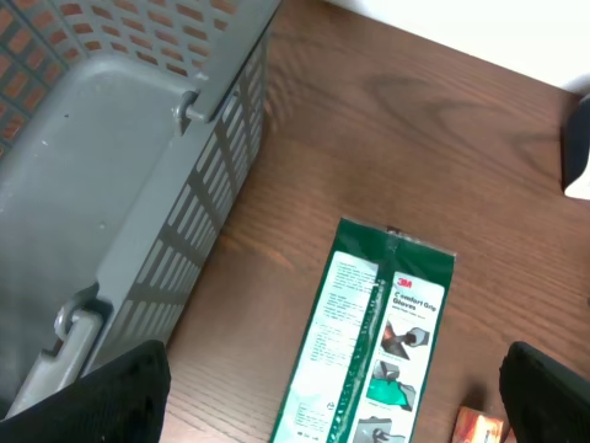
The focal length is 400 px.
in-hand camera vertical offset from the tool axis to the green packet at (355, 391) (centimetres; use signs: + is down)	26.0
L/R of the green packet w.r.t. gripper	right
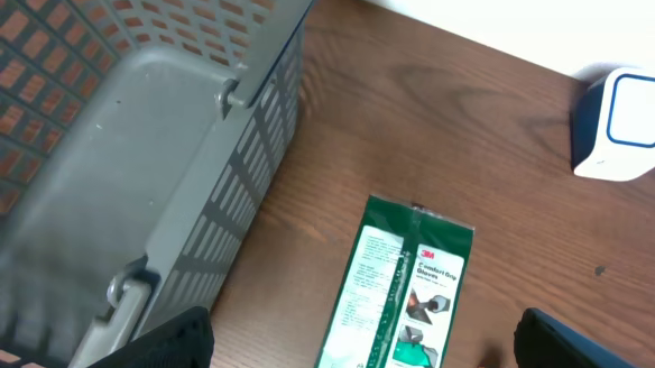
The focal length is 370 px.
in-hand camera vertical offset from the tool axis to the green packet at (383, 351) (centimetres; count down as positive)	25.8
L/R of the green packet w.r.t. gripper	right
